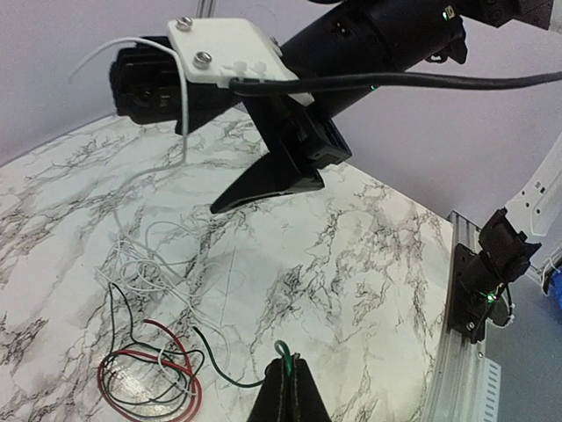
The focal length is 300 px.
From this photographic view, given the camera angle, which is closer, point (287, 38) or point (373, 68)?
point (373, 68)

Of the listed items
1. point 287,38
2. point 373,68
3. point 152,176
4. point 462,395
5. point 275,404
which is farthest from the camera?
point 287,38

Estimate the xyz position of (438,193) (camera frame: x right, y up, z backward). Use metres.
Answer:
(0.334, 0.051, -0.592)

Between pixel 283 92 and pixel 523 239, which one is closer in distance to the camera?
pixel 283 92

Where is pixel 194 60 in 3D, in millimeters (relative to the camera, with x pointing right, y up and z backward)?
(-35, 59, -97)

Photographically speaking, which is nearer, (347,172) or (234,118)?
(347,172)

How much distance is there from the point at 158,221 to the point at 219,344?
0.18 m

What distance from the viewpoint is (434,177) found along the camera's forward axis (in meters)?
0.58

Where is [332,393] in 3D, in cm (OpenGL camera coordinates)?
(4.6, -17.6, -25.9)

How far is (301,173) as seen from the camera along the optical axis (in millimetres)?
156

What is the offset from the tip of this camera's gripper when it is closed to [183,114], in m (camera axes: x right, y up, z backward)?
(-0.043, 0.095, -0.018)

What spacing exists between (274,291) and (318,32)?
0.27 meters

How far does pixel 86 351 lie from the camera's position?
22.0 centimetres

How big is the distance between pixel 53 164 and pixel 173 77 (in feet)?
1.45

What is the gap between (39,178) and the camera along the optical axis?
0.35 meters

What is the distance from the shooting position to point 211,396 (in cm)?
23.0

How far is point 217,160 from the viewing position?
1.601ft

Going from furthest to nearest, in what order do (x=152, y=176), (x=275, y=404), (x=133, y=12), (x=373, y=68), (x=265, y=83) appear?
(x=133, y=12) → (x=152, y=176) → (x=373, y=68) → (x=265, y=83) → (x=275, y=404)

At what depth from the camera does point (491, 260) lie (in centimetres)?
35.2

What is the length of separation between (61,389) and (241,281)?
228 millimetres

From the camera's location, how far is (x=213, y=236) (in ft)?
1.21

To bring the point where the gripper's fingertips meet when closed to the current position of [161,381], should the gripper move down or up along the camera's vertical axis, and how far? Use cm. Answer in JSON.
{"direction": "down", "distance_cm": 9.7}

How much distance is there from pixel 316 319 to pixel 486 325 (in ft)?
0.92

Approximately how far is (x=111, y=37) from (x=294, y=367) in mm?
637

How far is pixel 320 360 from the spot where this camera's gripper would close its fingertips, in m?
0.21

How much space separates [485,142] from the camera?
19.15 inches

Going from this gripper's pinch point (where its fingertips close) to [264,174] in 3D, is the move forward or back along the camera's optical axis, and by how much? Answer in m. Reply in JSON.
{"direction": "forward", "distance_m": 0.069}
